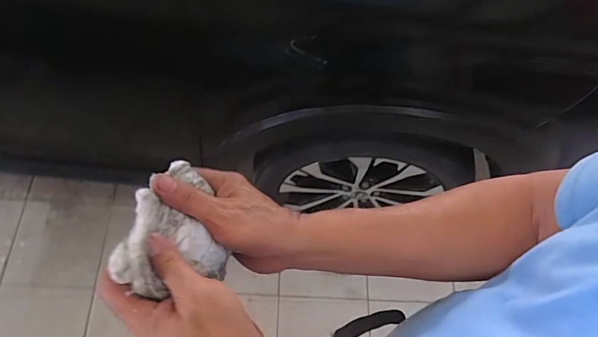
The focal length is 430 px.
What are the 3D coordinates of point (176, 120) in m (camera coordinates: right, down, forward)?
(-0.283, -0.109, 1.000)

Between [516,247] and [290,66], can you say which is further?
[290,66]

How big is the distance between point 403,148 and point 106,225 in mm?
1011

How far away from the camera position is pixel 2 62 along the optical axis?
927 mm

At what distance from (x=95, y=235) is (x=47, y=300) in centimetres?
24.1

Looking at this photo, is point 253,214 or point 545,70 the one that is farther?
point 545,70

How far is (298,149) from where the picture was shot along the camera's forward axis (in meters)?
1.018

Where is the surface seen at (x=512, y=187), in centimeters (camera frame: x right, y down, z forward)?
(19.3, 1.9, 39.6)

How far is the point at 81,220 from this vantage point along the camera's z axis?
1432 mm

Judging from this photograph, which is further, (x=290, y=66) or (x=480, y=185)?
(x=290, y=66)

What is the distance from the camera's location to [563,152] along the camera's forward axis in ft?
3.127

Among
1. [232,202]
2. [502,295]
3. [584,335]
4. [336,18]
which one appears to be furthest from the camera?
[336,18]

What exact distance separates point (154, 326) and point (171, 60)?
2.105ft

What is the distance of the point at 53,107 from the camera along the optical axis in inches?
40.41

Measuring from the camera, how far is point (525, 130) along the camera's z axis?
899 millimetres

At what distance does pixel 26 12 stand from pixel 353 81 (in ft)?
1.980

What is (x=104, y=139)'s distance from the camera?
43.35 inches

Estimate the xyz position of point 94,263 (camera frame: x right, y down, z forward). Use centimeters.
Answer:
(-65.4, 30.5, 134.5)

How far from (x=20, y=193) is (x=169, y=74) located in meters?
0.955

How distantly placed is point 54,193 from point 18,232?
172 mm

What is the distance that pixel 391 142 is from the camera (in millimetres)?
966

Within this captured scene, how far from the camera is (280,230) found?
367 mm

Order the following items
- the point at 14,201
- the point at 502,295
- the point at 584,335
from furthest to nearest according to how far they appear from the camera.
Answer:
1. the point at 14,201
2. the point at 502,295
3. the point at 584,335
